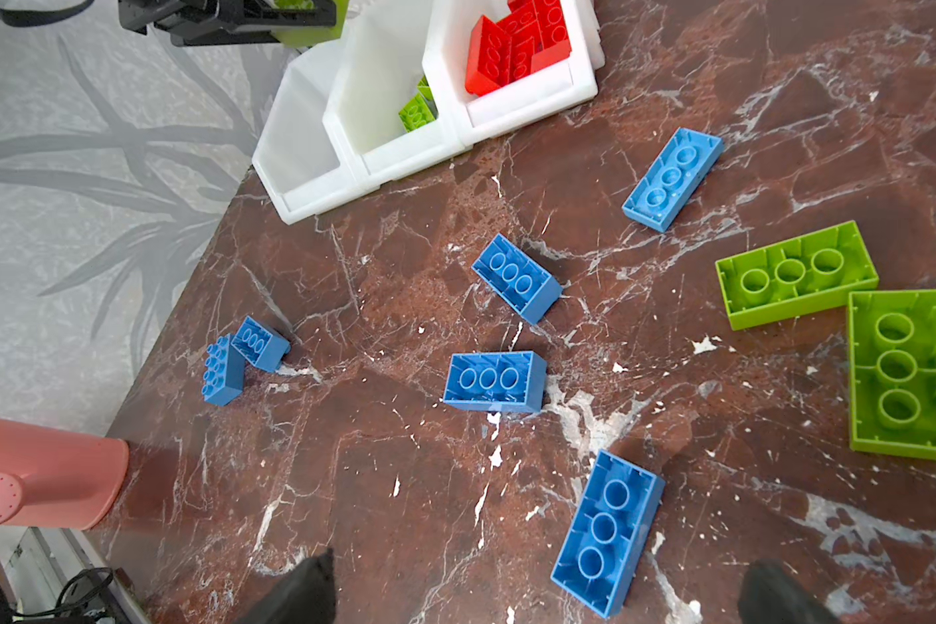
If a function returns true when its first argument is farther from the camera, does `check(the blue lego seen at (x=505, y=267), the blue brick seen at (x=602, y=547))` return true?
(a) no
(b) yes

b

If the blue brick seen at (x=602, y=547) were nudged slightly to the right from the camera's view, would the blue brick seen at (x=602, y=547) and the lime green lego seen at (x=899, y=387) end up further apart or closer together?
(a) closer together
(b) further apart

a

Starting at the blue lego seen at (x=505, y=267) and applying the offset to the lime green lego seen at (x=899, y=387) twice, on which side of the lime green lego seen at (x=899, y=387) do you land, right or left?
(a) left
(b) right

b

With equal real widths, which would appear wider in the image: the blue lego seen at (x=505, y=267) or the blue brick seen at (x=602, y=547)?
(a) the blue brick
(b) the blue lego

a

